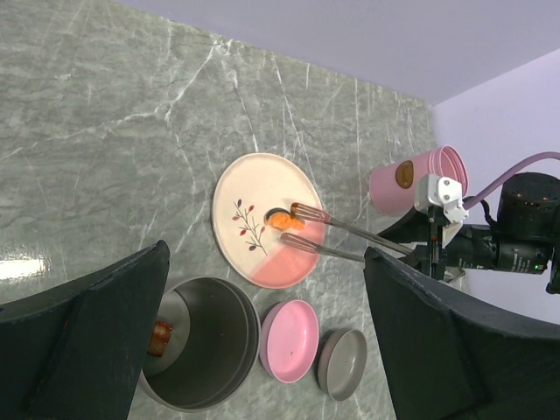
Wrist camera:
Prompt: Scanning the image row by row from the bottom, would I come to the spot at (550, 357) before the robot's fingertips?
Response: Yes.

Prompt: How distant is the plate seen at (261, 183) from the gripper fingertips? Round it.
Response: 39 cm.

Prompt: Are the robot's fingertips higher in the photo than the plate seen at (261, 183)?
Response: No.

